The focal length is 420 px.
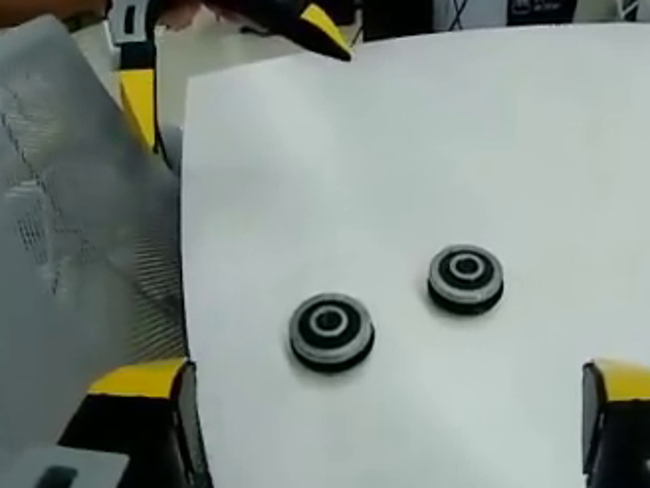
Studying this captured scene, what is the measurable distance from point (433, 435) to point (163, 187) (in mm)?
291

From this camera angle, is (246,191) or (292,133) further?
(292,133)

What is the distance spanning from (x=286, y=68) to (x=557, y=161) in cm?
40.4

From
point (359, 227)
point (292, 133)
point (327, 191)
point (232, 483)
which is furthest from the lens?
point (292, 133)

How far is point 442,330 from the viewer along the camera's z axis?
0.723ft

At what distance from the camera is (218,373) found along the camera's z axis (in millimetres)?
216

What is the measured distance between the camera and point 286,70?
556 millimetres

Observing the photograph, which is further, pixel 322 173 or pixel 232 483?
pixel 322 173

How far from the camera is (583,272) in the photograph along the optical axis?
0.229 meters

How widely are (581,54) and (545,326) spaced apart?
21.90 inches

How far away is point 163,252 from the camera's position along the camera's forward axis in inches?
11.99

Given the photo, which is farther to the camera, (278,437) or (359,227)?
(359,227)

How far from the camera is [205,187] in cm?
35.1

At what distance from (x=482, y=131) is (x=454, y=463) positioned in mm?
312

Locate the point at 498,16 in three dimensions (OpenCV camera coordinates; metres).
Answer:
(0.864, -1.126, 1.754)

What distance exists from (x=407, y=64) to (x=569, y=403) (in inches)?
19.37

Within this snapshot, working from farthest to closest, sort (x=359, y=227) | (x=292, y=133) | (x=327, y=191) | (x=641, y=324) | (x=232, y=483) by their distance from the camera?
(x=292, y=133)
(x=327, y=191)
(x=359, y=227)
(x=641, y=324)
(x=232, y=483)

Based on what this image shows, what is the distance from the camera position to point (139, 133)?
21.2cm

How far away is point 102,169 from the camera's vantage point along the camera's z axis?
273 millimetres

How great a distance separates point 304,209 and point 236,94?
26.9 centimetres

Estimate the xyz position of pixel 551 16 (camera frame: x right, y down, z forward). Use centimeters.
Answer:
(119.9, -117.7, 175.1)

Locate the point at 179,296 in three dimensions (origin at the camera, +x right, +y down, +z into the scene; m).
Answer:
(-0.106, 0.041, 0.293)

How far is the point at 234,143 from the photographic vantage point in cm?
40.5
